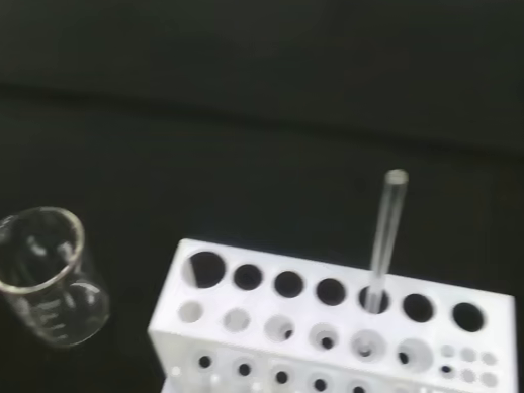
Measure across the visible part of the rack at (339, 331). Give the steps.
Real span ≈ 23.2 cm
Edges: (153, 315), (515, 315)
Apparent span = 515 - 153 = 362 px
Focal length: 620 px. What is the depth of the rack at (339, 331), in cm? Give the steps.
Distance = focal length × real span / apparent span = 620 × 23.2 / 362 = 39.7 cm
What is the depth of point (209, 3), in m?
0.77
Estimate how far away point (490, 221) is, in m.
0.55
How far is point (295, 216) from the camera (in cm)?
55.7
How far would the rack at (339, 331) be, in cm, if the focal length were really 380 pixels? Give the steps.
Distance = focal length × real span / apparent span = 380 × 23.2 / 362 = 24.4 cm
